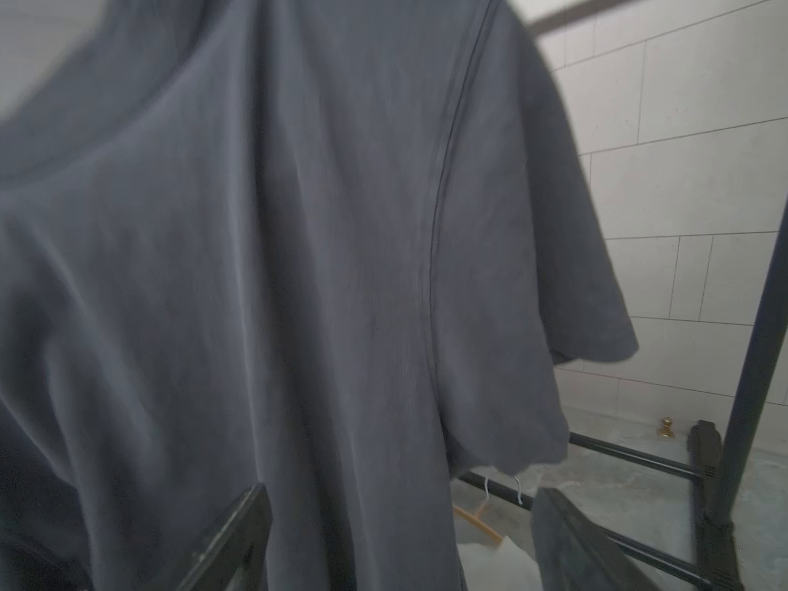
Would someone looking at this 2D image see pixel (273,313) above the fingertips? Yes.
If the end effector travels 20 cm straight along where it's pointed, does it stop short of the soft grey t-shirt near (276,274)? No.
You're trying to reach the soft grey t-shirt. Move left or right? Left.
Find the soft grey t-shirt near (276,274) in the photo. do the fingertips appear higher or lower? Lower.
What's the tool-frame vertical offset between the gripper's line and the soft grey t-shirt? 3.4 cm up.
